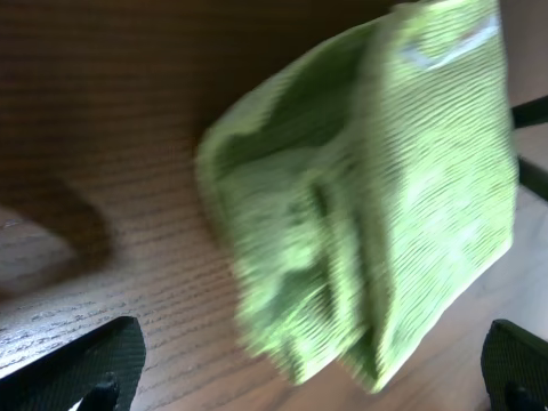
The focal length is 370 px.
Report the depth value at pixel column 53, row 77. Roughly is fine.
The camera is 10 centimetres from pixel column 53, row 77.
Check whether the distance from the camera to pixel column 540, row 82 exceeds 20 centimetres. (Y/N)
Y
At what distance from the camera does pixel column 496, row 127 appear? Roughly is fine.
About 15 centimetres.
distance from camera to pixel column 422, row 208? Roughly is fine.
Looks like 14 centimetres.
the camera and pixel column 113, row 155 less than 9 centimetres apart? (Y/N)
N
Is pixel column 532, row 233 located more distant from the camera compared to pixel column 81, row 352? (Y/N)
Y
